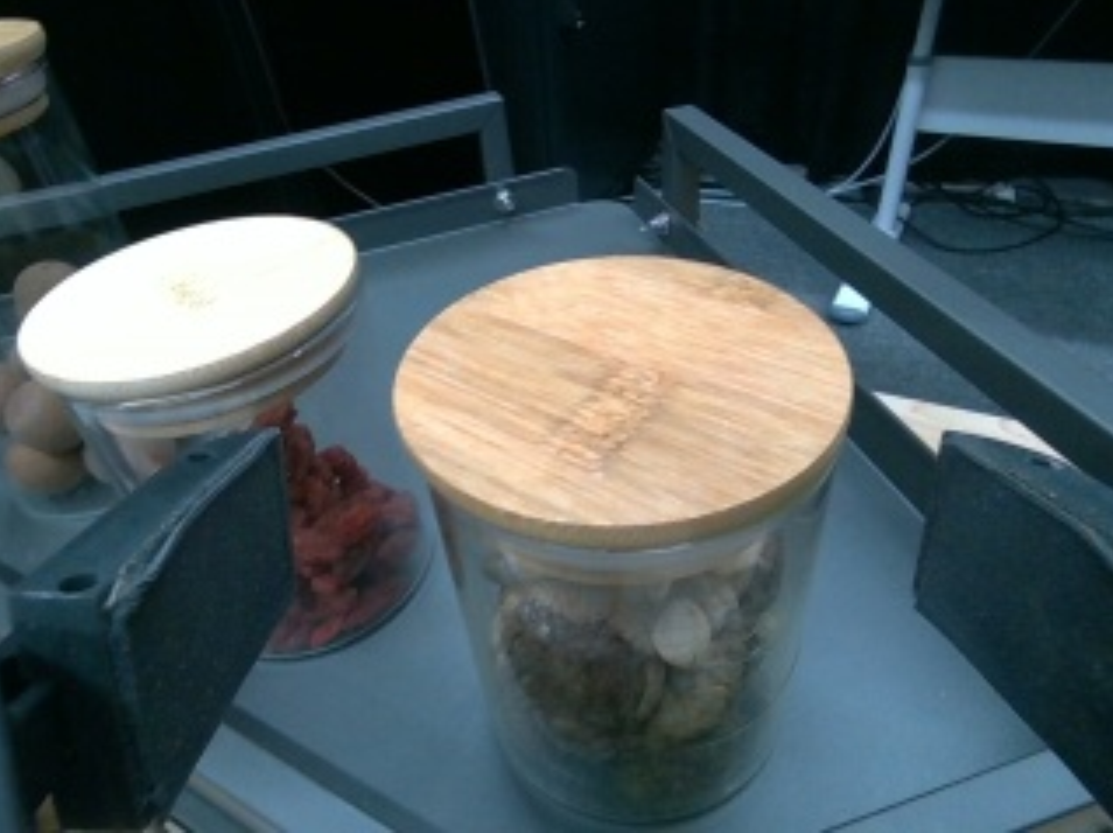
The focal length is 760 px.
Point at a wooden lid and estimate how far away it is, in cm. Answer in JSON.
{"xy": [624, 390], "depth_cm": 11.0}
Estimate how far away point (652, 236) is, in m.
0.332
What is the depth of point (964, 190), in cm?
182.7
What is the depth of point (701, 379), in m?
0.110
